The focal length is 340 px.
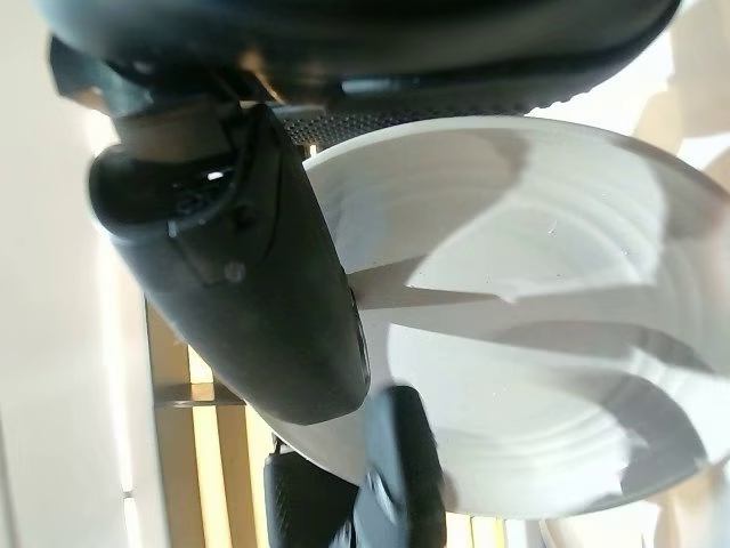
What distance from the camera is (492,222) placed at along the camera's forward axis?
0.119m

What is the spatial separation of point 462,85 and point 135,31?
0.138 feet

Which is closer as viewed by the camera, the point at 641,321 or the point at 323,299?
the point at 323,299

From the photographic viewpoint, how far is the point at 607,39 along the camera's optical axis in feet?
0.158

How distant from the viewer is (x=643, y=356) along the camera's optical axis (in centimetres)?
12.6

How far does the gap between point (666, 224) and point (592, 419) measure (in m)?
0.085

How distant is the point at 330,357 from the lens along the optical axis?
0.245ft

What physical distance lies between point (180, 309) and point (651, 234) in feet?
0.415

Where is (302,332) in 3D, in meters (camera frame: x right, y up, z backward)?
(-0.012, -0.009, -0.066)

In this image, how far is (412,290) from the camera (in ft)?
0.439

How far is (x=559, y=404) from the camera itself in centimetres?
14.6

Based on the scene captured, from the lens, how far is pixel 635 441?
0.134m

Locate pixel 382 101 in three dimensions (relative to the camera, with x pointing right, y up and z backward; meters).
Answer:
(0.003, 0.029, -0.053)

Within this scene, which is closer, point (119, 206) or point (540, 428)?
point (119, 206)

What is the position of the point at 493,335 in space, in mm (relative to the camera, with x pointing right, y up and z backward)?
(51, -19, -136)

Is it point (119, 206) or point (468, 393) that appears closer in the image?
point (119, 206)

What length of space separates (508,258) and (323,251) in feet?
0.277

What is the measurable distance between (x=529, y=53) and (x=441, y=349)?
0.368ft

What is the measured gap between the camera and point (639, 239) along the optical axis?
0.107m

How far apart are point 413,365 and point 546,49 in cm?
12.1

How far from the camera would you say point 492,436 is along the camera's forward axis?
0.161 metres

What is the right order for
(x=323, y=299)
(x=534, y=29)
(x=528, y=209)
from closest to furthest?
1. (x=534, y=29)
2. (x=323, y=299)
3. (x=528, y=209)

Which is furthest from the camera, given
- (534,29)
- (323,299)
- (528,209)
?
(528,209)
